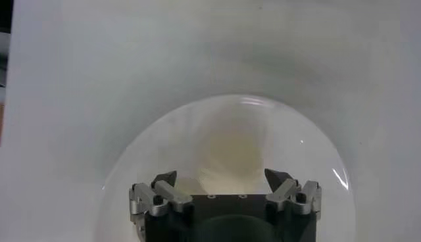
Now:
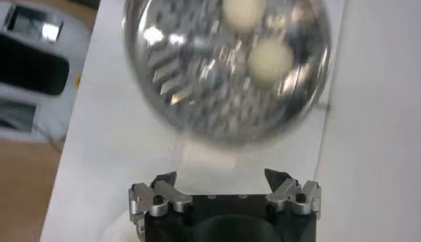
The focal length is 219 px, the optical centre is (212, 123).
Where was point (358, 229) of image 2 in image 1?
out of view
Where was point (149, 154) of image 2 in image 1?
[175, 52]
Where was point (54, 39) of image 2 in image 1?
out of view
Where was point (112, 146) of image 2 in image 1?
[105, 39]
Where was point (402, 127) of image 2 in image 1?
out of view
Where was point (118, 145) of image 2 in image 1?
[117, 37]
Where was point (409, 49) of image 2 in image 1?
out of view
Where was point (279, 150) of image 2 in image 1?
[396, 38]
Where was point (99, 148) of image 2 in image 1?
[81, 45]
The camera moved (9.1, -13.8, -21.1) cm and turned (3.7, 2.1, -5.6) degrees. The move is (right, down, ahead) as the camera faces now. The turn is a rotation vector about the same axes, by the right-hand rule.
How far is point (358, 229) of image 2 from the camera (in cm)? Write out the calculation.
In image 1: out of view, so can't triangulate
Estimated depth: about 53.5 cm
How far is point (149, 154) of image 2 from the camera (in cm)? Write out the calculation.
In image 1: (175, 52)
Lens distortion: small
With the camera's turn undone = (175, 52) rotated by (-3.7, -2.1, 5.6) degrees = (174, 63)
Disparity in y = 63 - 154 = -91 px
Pixels from centre = 63 - 123 = -60 px
Depth = (focal length * move down - pixels from centre * move ahead) / disparity = (219 * (-13.8) - (-60) * (-21.1)) / (-91) = (-3022.2 - 1266) / (-91) = -4288.2 / (-91) = 47.1 cm
